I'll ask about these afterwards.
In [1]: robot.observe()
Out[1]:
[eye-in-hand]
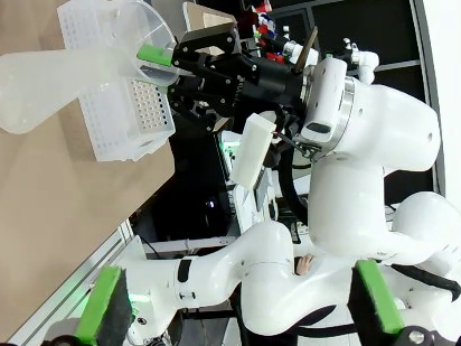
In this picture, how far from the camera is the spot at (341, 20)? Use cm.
approx. 434.1 centimeters

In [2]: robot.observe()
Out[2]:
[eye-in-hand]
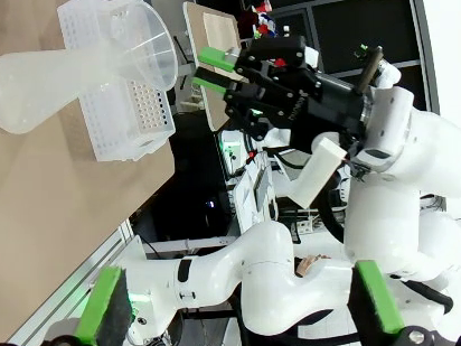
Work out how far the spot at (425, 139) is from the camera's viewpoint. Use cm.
approx. 40.3 centimeters

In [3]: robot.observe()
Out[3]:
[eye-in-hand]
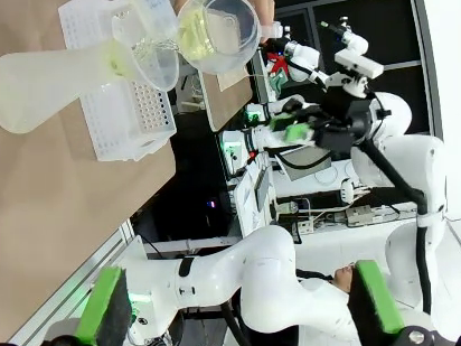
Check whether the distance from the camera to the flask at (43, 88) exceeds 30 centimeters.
yes

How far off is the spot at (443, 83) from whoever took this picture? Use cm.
approx. 400.0 centimeters

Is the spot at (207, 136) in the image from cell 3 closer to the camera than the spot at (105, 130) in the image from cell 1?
no

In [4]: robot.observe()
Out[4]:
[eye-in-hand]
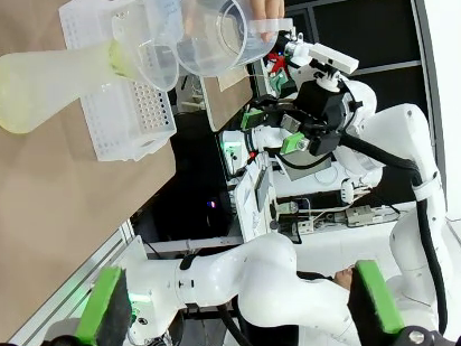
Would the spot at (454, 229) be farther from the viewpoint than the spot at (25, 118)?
yes

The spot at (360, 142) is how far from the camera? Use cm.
approx. 65.3 centimeters

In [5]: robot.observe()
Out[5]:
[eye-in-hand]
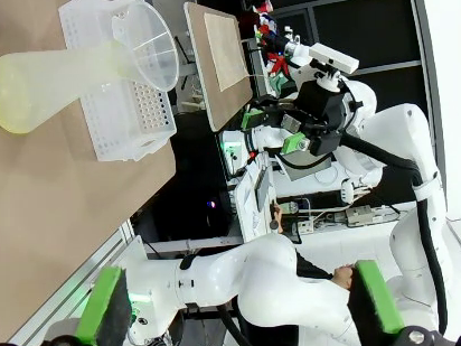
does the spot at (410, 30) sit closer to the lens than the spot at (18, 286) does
no

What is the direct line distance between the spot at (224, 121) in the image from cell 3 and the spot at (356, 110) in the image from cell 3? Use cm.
approx. 142.8 centimeters

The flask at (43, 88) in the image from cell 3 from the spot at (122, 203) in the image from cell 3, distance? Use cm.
approx. 33.0 centimeters

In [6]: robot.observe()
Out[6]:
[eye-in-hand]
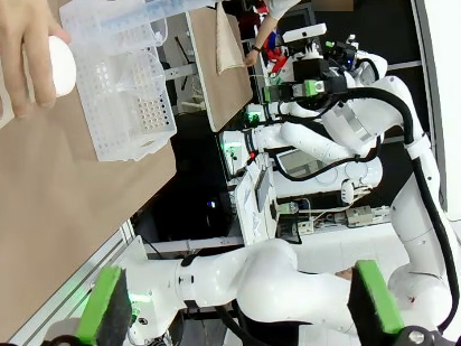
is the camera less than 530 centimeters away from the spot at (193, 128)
yes

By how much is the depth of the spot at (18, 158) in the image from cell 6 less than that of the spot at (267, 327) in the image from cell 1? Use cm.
25.7 centimeters

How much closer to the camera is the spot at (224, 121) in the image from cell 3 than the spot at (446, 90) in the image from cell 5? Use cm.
201.9 centimeters

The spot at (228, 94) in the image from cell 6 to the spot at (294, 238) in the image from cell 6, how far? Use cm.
approx. 281.8 centimeters

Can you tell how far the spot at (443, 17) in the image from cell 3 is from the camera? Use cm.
approx. 380.0 centimeters

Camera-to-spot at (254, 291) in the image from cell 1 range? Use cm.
approx. 72.9 centimeters

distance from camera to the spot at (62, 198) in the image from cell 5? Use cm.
approx. 55.0 centimeters

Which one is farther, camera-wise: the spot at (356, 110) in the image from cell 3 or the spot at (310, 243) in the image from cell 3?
the spot at (310, 243) in the image from cell 3

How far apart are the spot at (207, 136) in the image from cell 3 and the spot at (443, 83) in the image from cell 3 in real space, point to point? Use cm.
approx. 326.5 centimeters

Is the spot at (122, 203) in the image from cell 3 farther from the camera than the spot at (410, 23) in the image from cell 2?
no

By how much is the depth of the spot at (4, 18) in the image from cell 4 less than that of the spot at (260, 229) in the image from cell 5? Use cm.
180.1 centimeters

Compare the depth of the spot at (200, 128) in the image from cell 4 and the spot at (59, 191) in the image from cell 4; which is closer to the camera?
the spot at (59, 191) in the image from cell 4

